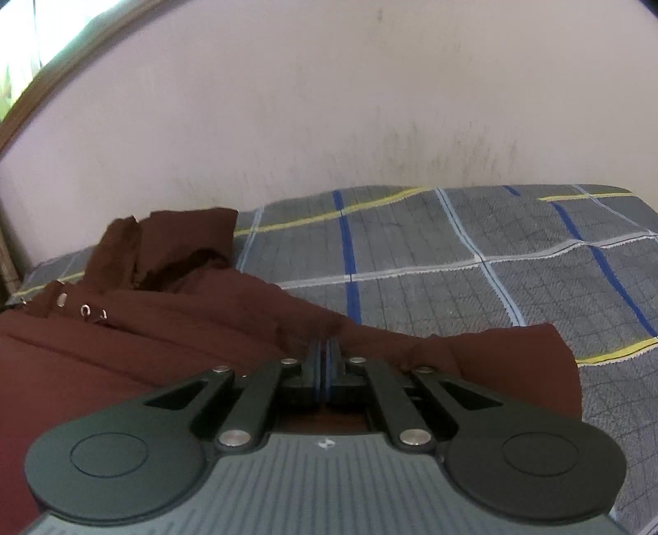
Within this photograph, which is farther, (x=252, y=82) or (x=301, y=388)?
(x=252, y=82)

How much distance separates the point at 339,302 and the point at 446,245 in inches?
3.51

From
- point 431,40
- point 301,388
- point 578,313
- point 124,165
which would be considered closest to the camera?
point 301,388

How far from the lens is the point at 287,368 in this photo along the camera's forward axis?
3.78 inches

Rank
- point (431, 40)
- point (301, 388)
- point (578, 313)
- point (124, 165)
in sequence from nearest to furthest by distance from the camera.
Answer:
point (301, 388)
point (578, 313)
point (431, 40)
point (124, 165)

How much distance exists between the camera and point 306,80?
10.79 inches

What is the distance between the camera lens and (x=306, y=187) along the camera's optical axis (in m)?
0.350

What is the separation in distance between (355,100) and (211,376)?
31.1cm

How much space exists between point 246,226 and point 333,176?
0.116m

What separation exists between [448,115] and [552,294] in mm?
239

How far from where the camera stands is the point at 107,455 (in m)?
0.043

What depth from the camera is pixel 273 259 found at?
24.4cm

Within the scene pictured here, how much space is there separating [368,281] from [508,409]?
0.459ft

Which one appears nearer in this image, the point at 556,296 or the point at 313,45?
the point at 556,296

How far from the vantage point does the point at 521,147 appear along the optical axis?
297mm

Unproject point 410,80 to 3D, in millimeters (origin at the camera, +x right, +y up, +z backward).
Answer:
(82, 221, -269)

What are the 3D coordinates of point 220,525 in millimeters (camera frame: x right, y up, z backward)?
(-17, -36, -35)

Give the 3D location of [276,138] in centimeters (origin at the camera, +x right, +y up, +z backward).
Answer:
(-6.5, 16.9, -31.5)

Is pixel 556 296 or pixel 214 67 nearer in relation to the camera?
pixel 556 296

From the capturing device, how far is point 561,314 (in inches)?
5.48

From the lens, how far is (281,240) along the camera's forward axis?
26.5 centimetres

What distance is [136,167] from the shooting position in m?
0.329

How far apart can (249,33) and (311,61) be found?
0.259ft
